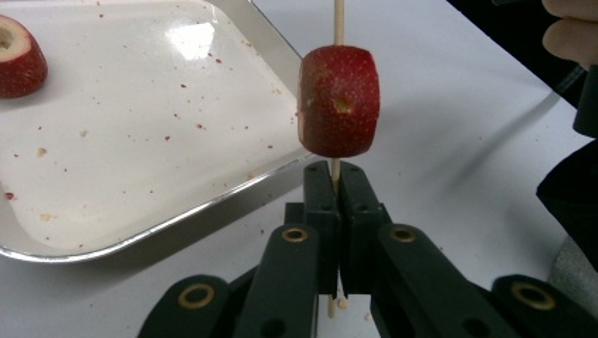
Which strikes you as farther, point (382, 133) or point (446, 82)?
point (446, 82)

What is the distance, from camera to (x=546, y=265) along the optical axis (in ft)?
0.604

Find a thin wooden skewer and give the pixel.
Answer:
(339, 21)

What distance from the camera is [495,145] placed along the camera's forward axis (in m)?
0.240

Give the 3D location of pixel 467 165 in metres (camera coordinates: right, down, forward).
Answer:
(0.117, -0.003, 0.211)

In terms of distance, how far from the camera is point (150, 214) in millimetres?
116

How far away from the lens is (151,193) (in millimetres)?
120

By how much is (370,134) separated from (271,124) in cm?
9.3

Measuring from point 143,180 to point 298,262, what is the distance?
3.46 inches

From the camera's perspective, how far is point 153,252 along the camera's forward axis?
0.111 metres

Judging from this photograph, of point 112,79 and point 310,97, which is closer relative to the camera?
point 310,97

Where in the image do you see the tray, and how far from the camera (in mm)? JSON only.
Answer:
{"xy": [141, 141], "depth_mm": 130}

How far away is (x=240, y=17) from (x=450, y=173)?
169mm

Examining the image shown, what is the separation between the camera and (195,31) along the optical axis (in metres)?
0.180

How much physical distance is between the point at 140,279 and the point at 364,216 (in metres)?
0.082

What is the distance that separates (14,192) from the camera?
0.339ft

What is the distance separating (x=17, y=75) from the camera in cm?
11.2

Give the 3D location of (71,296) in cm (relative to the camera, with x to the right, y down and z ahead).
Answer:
(-7.2, 4.0, 9.6)

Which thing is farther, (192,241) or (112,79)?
(112,79)
